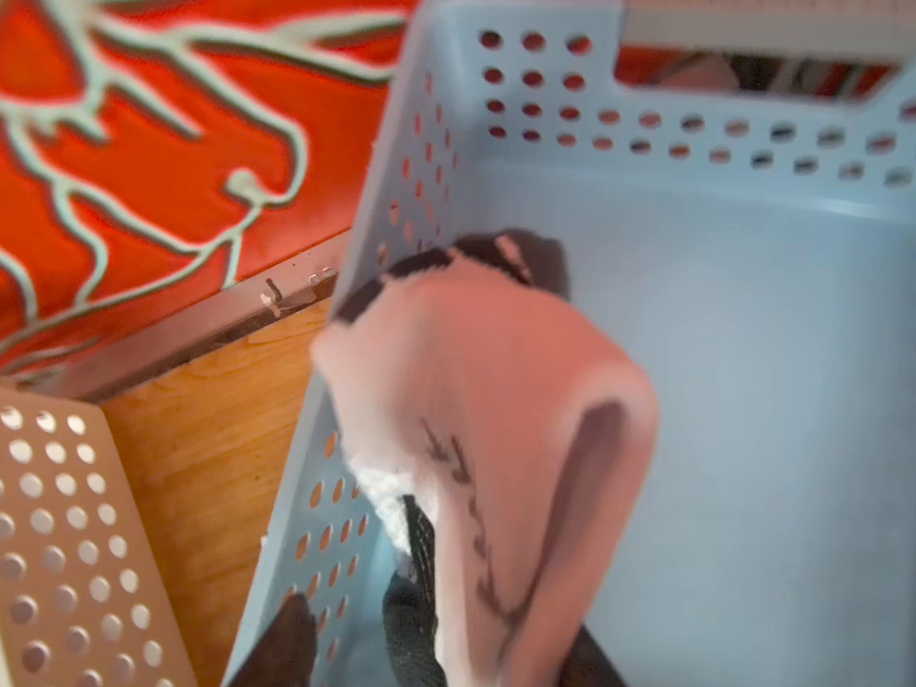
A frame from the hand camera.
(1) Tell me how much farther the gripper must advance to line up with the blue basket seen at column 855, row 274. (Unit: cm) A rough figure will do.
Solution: It's 11 cm.
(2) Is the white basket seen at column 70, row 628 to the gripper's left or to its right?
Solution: Left.
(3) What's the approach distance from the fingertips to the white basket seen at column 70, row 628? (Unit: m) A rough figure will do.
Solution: Looks like 0.05 m.
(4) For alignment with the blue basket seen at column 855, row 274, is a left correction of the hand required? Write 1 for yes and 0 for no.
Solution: 0
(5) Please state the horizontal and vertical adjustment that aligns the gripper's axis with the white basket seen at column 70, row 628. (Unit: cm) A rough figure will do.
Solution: You'd move 13 cm to the left and 7 cm down.
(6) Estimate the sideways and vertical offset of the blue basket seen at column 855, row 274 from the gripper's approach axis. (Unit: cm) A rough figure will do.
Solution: The sideways and vertical offset from the gripper's axis to the blue basket seen at column 855, row 274 is 16 cm to the right and 3 cm up.
